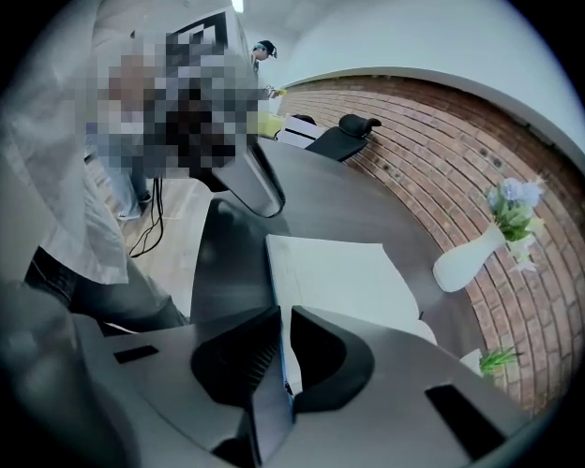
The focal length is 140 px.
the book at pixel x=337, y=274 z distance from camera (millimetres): 175
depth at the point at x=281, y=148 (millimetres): 478
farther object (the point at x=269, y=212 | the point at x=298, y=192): point at x=298, y=192
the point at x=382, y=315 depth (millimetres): 156
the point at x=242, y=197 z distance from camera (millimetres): 112
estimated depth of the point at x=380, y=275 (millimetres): 203
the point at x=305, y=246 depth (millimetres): 190
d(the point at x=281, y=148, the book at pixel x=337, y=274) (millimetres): 488
